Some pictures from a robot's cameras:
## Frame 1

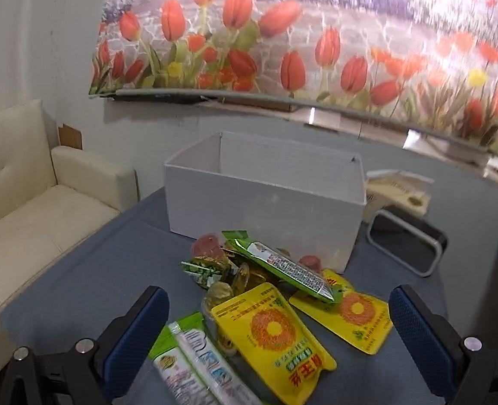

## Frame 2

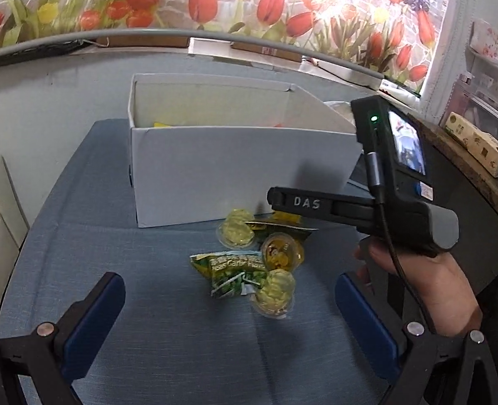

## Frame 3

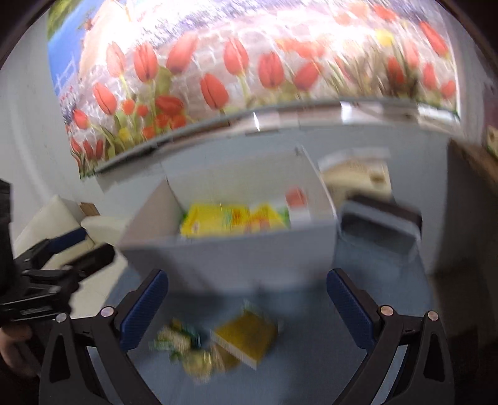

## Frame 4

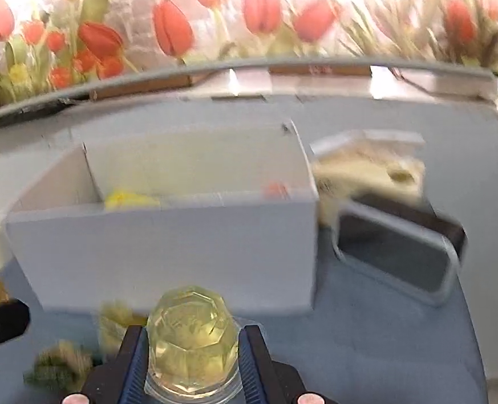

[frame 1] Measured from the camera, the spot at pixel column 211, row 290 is 294 mm away.
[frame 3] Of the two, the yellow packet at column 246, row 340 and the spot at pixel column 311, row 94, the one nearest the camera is the yellow packet at column 246, row 340.
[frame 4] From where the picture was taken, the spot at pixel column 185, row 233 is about 269 mm away.
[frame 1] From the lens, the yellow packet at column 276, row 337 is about 235 mm away.
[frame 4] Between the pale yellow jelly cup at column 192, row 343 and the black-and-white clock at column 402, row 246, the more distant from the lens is the black-and-white clock.
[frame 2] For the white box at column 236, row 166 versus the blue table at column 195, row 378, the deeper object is the white box.
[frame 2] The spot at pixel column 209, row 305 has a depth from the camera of 217 mm.
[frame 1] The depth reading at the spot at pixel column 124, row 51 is 685 mm.
